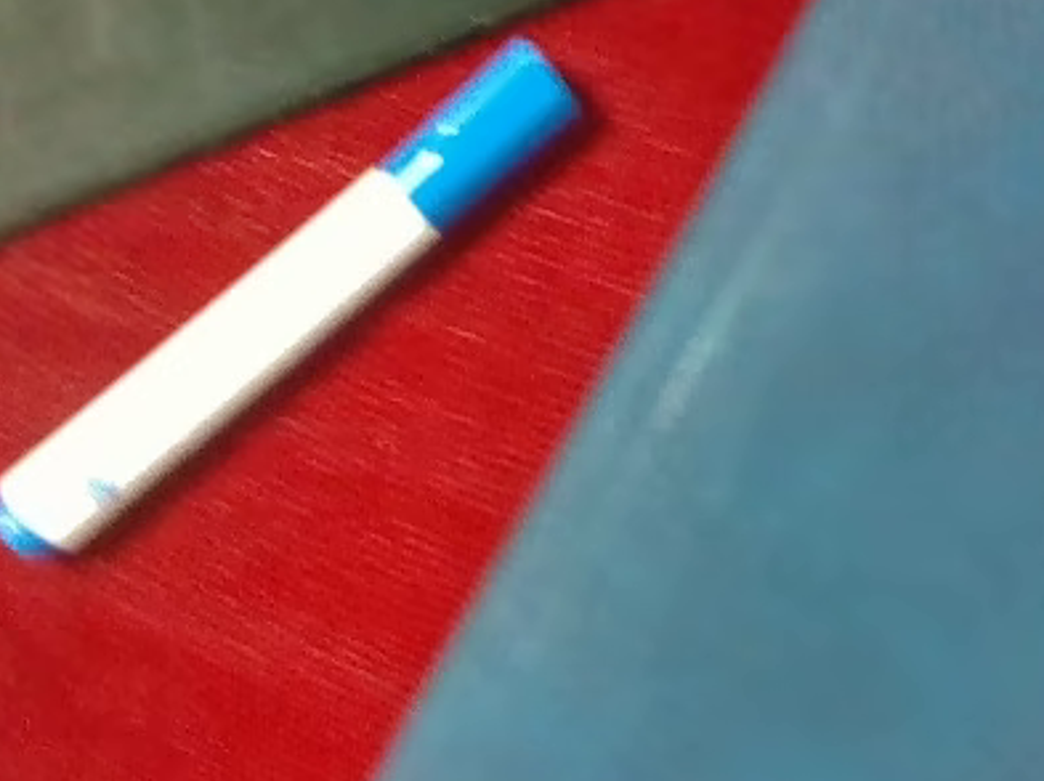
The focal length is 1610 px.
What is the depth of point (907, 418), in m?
0.308
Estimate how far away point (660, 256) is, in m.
0.325
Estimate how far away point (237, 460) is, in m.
0.334
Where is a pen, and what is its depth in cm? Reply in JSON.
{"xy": [277, 309], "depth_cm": 31.7}
